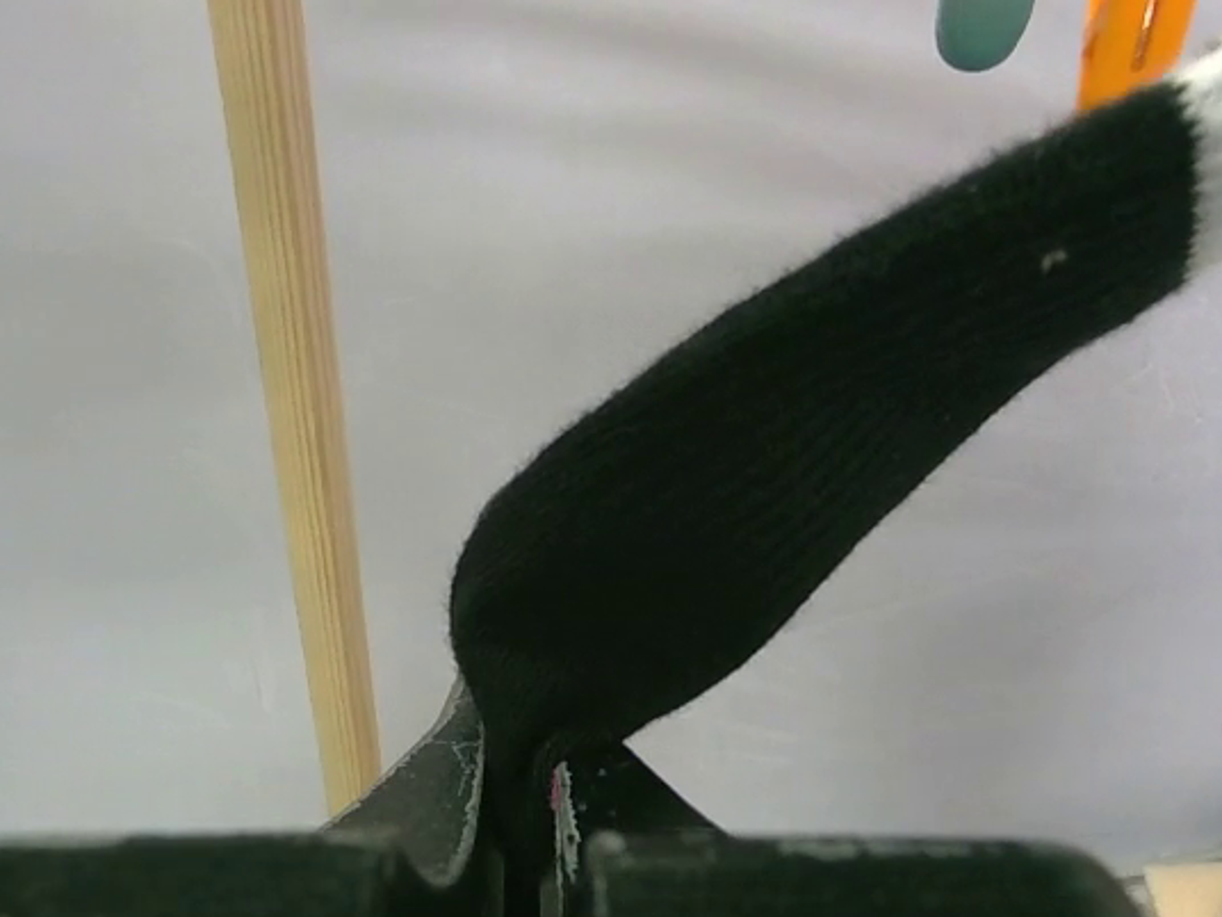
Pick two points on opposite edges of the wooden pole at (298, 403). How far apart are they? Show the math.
Real size ≈ 2.0 cm
Opposite edges: (266, 407), (341, 399)
Apparent size = sqrt((341 - 266)^2 + (407 - 399)^2) = 75 px
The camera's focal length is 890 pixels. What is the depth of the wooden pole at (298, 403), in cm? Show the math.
Distance from the camera = focal length * real size / apparent size = 890 * 2.0 / 75 = 23.7 cm
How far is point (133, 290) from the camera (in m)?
0.330
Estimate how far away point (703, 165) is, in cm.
34.4
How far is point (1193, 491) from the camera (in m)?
0.477
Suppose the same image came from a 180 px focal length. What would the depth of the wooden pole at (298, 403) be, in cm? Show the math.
Distance from the camera = focal length * real size / apparent size = 180 * 2.0 / 75 = 4.8 cm
